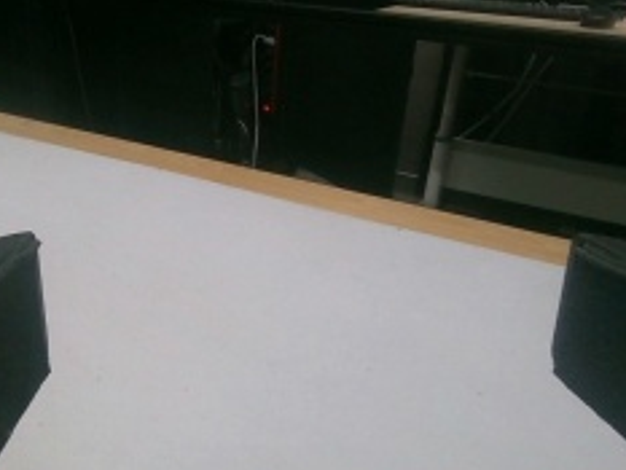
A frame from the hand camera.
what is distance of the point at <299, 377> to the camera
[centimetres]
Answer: I'd say 25.8 cm.
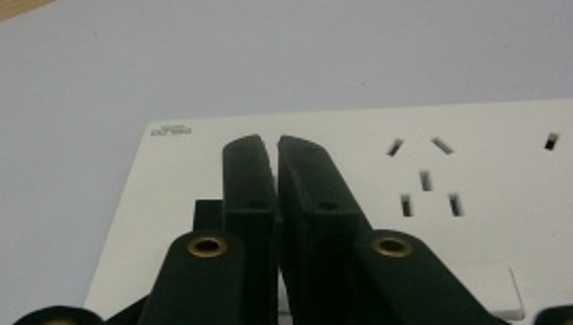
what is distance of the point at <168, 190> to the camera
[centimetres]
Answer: I'd say 14.7 cm.
